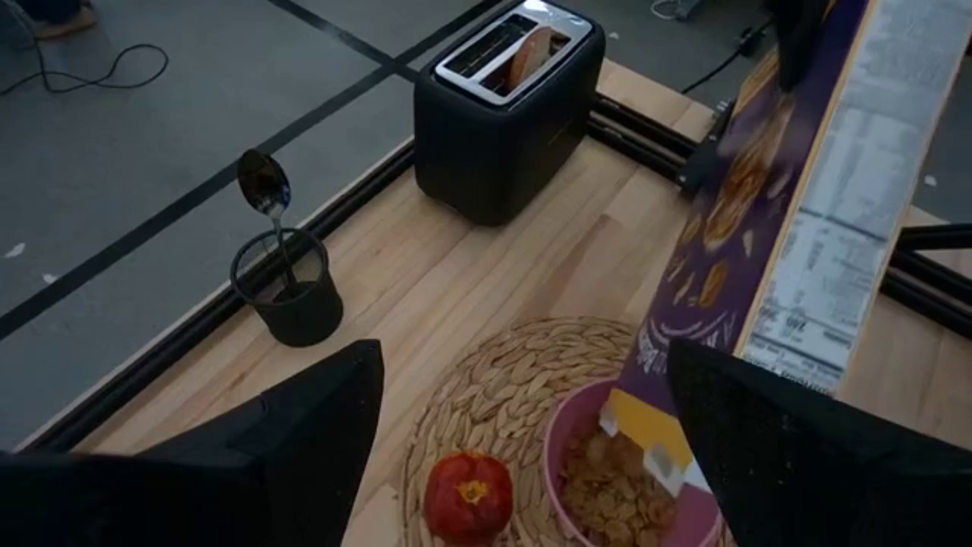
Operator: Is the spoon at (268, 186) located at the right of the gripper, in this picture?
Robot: no
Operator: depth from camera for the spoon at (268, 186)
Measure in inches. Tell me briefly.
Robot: The spoon at (268, 186) is at a depth of 18 in.
